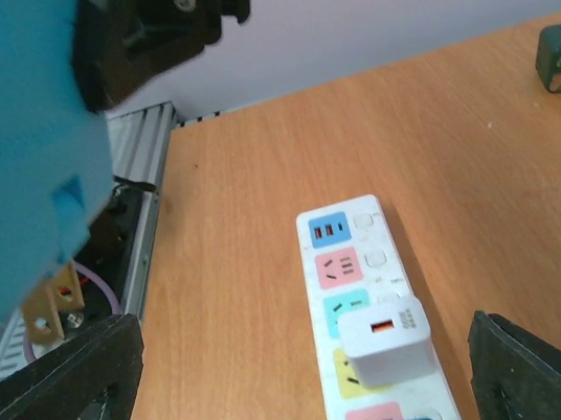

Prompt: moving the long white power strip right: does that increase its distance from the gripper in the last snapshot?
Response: Yes.

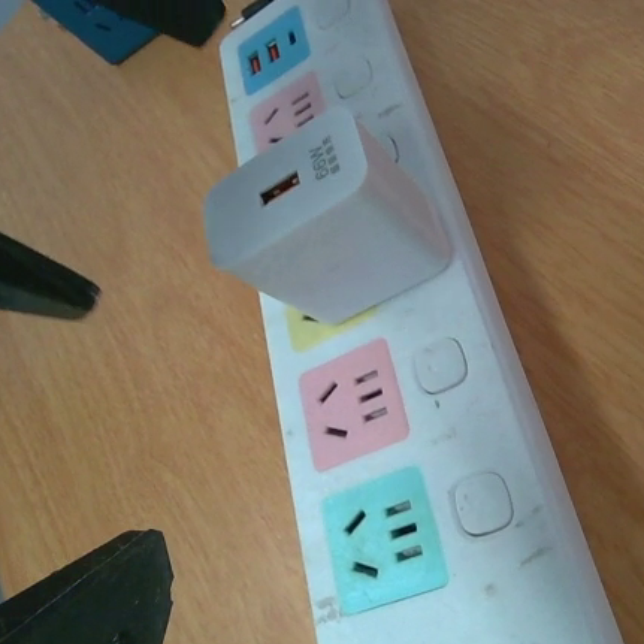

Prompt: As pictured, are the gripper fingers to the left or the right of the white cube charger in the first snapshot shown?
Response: Left.

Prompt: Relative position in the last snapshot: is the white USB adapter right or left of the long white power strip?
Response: Left.

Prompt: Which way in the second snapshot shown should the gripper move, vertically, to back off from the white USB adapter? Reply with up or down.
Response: Down.

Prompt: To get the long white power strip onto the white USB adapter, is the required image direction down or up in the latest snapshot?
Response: Up.

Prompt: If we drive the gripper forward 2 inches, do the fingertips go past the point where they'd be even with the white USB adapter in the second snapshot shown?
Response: No.

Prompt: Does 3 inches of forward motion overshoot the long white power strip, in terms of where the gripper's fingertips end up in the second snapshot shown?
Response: Yes.

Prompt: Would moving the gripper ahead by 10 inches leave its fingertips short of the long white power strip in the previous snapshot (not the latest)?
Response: No.

